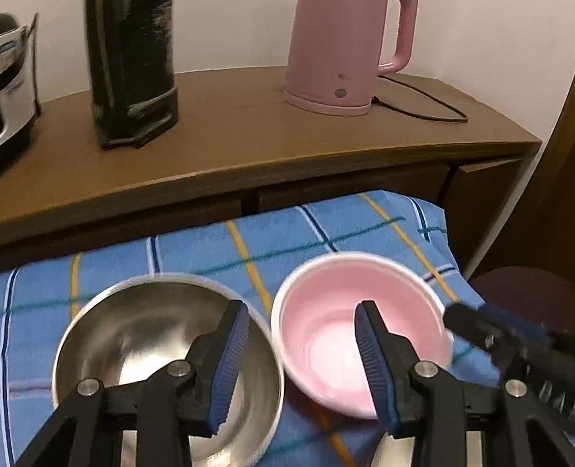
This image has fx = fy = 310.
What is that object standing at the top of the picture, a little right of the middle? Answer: It looks like a pink kettle with a handle and a dark cord beside it.
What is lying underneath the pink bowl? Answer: A blue checked cloth
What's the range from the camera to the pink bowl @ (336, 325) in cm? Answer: About 23.2 centimetres.
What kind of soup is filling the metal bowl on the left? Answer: There's no soup in it; the metal bowl on the left looks empty.
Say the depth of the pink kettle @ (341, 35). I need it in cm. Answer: 35.8 centimetres, roughly.
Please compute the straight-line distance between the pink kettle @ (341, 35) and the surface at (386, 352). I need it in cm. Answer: Estimated: 41.1 centimetres.
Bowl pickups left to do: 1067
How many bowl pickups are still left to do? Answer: 1067 pickups
